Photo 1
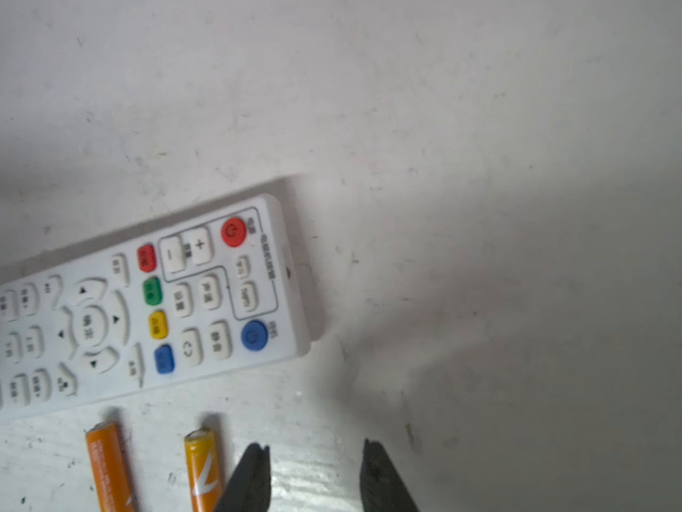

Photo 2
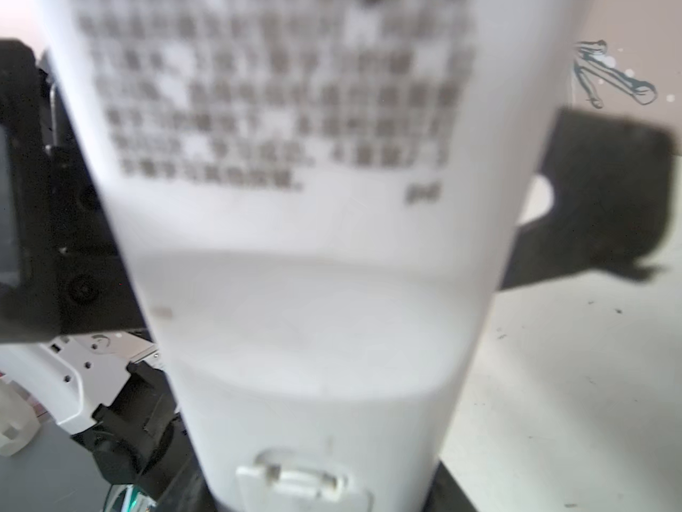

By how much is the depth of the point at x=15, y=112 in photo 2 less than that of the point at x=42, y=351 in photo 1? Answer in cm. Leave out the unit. 6.0
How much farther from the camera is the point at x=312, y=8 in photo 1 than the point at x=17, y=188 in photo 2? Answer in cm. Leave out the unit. 5.6
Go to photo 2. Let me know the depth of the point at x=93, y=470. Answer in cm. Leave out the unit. 47.1
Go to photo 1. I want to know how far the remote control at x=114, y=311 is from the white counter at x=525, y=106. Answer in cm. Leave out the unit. 14.5
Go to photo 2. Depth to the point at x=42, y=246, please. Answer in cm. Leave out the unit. 7.5
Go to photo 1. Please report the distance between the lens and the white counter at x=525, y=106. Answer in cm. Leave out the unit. 10.9
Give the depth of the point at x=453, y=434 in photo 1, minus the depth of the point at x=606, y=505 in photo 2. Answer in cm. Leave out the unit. -15.9
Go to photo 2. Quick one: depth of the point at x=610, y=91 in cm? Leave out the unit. 61.8
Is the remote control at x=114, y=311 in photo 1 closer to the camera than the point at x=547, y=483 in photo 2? Yes.
